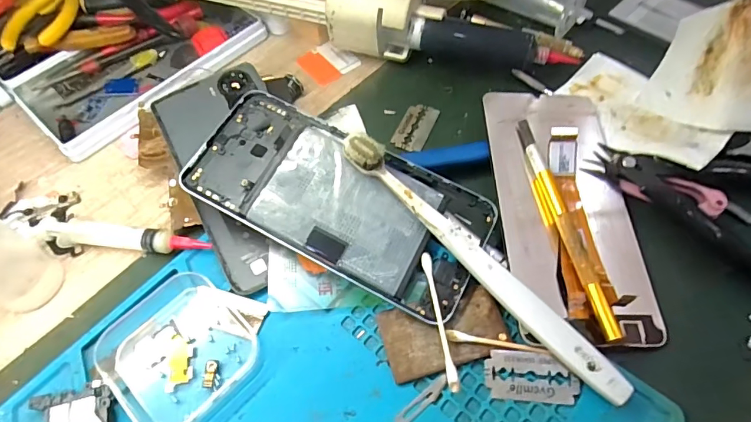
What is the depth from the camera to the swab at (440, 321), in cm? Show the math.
Opposite edges: (425, 252), (456, 393)
Physical size parallel to the image plane ≈ 7.2 cm
Size in pixels = √((456 - 425)² + (393 - 252)²) = 144 px
Focal length ≈ 450 px
Depth = focal length · physical size / size in pixels = 450 · 7.2 / 144 = 22.5 cm
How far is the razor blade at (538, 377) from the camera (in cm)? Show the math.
Opposite edges: (484, 374), (580, 382)
Physical size parallel to the image plane ≈ 4.6 cm
Size in pixels = √((580 - 484)² + (382 - 374)²) = 96 px
Depth = focal length · physical size / size in pixels = 450 · 4.6 / 96 = 21.6 cm
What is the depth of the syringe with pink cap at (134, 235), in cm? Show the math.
Opposite edges: (40, 232), (210, 243)
Physical size parallel to the image plane ≈ 10.1 cm
Size in pixels = √((210 - 40)² + (243 - 232)²) = 170 px
Depth = focal length · physical size / size in pixels = 450 · 10.1 / 170 = 26.7 cm
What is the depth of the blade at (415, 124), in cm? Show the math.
Opposite edges: (425, 105), (403, 150)
Physical size parallel to the image plane ≈ 3.4 cm
Size in pixels = √((425 - 403)² + (150 - 105)²) = 50 px
Depth = focal length · physical size / size in pixels = 450 · 3.4 / 50 = 30.6 cm
